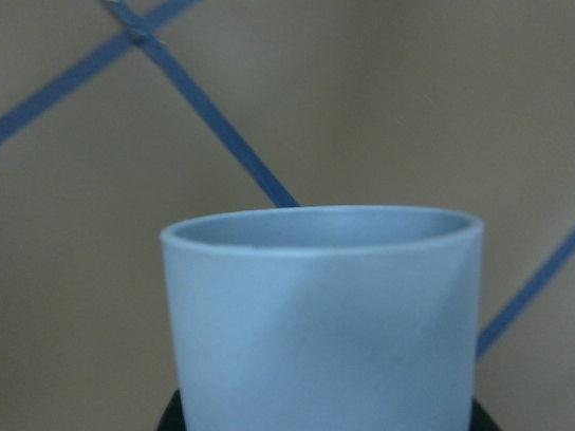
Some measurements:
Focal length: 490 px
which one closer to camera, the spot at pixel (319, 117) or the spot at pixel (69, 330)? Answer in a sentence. The nearer one is the spot at pixel (69, 330).
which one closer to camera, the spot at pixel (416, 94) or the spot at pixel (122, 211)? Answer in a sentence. The nearer one is the spot at pixel (122, 211).
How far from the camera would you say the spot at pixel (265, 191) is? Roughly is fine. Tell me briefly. Estimated at 265 millimetres.
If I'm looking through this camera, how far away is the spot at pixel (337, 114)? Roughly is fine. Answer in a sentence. The spot at pixel (337, 114) sits about 281 millimetres away.
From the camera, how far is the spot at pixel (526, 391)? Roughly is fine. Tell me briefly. Looks like 294 millimetres.
